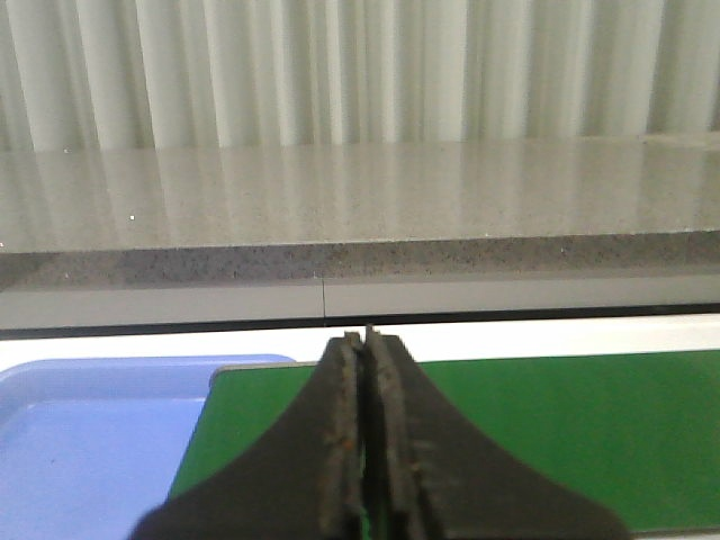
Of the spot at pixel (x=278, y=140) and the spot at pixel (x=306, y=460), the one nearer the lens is the spot at pixel (x=306, y=460).
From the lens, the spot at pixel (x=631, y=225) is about 56.8 cm away.
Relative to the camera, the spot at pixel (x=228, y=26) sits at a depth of 98.2 cm.
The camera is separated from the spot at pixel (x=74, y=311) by 56.7 cm.
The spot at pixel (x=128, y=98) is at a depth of 103.0 cm.
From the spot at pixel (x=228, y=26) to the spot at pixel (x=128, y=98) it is 23.3 cm.
